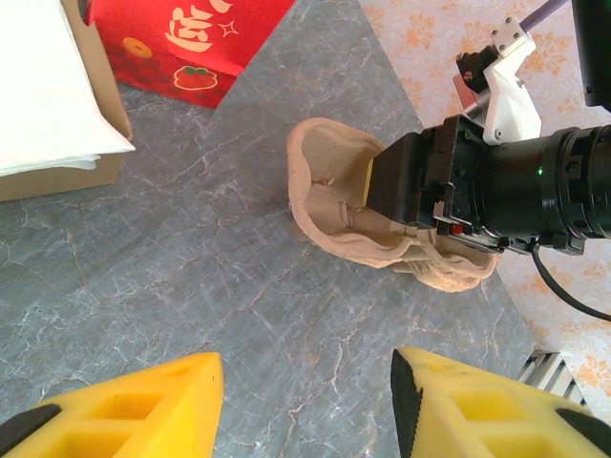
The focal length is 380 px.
Q: How far from the tips of my gripper is the red paper bag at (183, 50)? (Unit: cm)
A: 26.1
